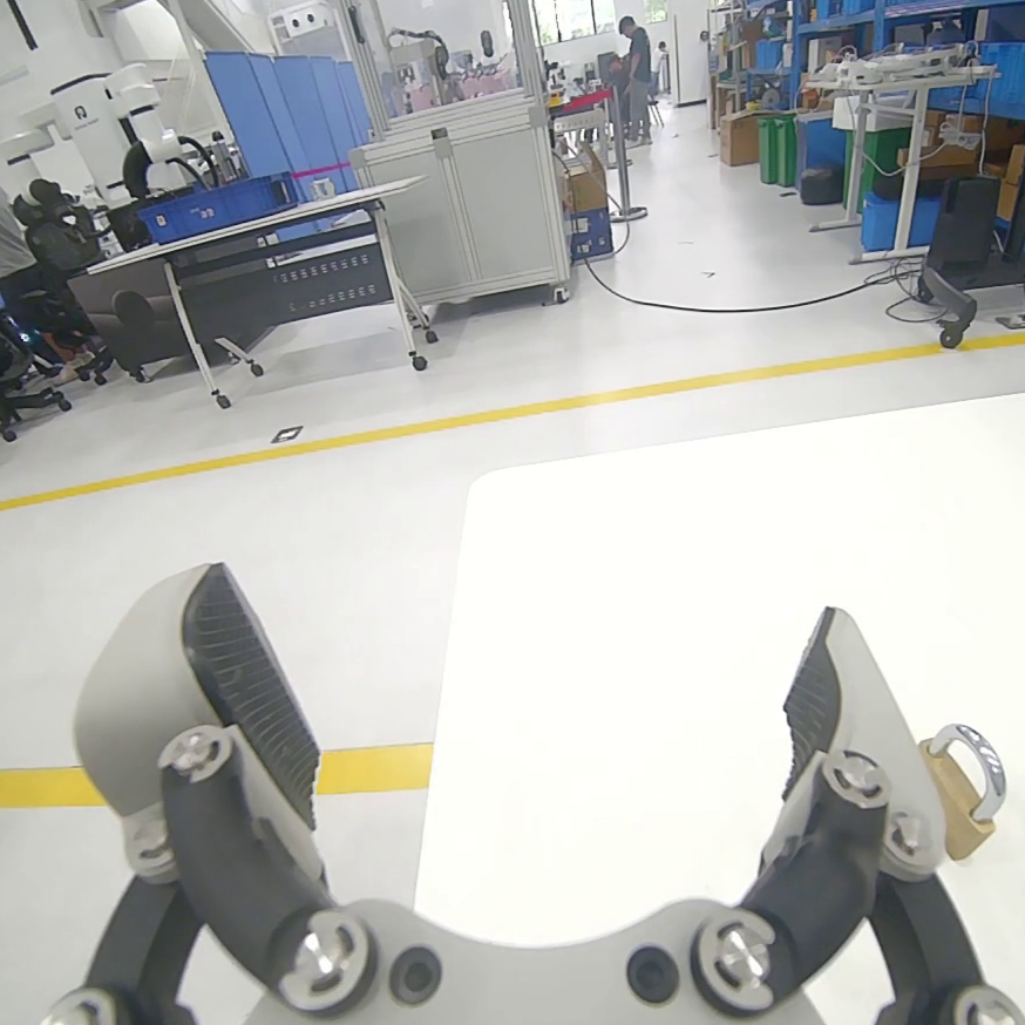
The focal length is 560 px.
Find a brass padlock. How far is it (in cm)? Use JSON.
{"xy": [969, 813], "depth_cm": 24.2}
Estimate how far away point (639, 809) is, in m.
0.29
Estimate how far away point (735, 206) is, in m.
3.80
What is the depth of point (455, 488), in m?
1.96
